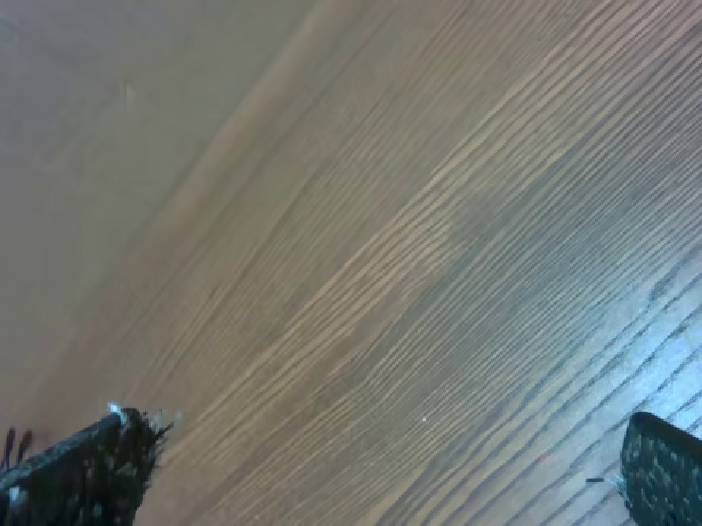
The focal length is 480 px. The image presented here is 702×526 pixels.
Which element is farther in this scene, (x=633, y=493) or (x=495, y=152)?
(x=495, y=152)

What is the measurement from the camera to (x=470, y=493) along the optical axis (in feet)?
0.784

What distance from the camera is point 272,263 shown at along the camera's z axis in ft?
1.467

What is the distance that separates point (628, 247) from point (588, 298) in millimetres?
32

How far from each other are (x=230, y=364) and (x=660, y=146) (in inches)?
14.56

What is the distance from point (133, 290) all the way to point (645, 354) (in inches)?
24.72

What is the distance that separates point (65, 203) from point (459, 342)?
2.019ft

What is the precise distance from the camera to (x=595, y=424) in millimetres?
207

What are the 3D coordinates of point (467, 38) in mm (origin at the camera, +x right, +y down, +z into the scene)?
(92, -177, 364)

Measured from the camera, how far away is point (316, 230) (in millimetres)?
417

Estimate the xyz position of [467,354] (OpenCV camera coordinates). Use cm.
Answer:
(6.7, 5.2, 26.8)

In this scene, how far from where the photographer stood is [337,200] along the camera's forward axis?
1.346ft

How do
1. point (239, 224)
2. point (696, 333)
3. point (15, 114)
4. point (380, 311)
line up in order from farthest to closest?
point (15, 114) > point (239, 224) > point (380, 311) > point (696, 333)

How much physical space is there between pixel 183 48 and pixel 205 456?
1.535ft

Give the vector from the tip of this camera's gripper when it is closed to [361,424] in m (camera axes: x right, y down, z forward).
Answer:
(-0.001, 0.069, 0.211)

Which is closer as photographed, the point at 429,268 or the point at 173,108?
the point at 429,268

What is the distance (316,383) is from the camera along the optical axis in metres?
0.349

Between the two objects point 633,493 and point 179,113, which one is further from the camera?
point 179,113

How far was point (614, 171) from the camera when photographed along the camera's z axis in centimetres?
24.2

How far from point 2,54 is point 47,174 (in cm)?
14.8

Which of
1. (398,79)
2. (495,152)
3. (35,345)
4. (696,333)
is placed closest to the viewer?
(696,333)

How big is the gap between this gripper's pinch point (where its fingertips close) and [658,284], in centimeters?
17.8

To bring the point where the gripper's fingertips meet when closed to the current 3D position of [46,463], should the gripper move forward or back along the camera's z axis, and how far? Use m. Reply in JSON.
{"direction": "back", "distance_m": 0.023}

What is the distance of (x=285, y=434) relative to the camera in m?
0.353

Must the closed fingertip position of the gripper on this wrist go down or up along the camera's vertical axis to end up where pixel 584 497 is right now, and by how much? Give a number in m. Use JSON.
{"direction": "down", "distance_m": 0.070}

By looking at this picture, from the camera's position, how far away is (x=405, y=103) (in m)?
0.390

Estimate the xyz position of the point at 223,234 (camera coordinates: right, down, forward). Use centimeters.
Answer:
(-14.0, -3.2, 53.8)
